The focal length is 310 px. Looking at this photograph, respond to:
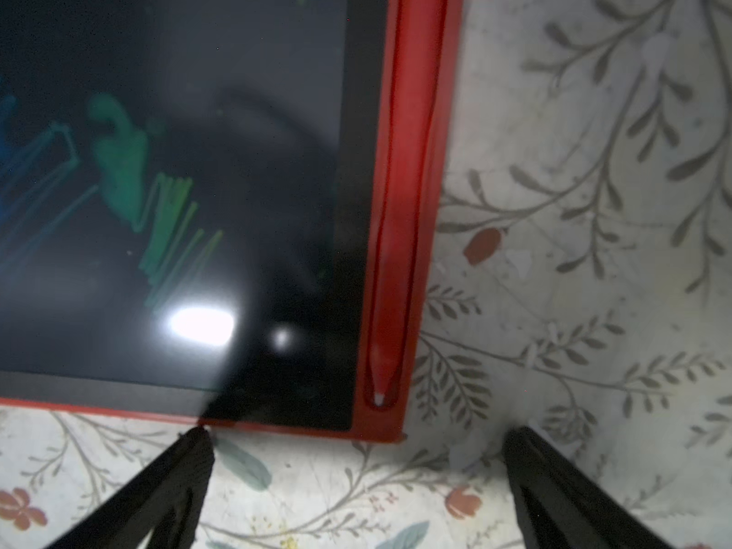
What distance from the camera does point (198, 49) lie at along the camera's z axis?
0.068 m

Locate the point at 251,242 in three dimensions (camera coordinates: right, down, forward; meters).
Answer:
(-0.029, -0.008, 0.079)

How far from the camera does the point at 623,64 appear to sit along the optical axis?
7.1 cm

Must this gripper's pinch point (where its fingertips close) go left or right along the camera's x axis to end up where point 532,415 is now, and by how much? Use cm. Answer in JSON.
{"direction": "right", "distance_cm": 5.0}

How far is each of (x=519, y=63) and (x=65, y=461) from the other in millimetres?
172

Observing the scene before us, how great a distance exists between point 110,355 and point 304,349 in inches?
2.17

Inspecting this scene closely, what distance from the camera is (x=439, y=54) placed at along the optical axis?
0.226ft

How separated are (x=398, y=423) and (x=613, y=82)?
98 millimetres

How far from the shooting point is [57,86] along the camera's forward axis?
70mm

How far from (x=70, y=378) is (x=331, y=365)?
7.7cm

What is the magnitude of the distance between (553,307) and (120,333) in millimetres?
120

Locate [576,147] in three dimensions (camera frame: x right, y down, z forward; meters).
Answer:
(0.052, -0.029, 0.075)

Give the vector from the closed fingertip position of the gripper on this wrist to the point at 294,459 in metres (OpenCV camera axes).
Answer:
(-0.023, 0.006, 0.003)

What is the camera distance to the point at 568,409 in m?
0.093

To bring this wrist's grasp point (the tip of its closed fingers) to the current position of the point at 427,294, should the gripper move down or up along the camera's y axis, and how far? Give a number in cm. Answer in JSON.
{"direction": "up", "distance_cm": 4.4}

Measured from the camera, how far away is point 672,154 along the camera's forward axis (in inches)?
2.96

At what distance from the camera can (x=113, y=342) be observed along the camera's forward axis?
86 mm

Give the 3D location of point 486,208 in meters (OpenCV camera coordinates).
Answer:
(0.031, -0.016, 0.079)

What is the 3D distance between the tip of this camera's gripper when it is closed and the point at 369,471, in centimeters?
1.0

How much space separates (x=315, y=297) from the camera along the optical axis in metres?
0.082

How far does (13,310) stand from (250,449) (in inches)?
2.98

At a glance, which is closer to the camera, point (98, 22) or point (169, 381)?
point (98, 22)

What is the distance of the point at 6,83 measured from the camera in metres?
0.070
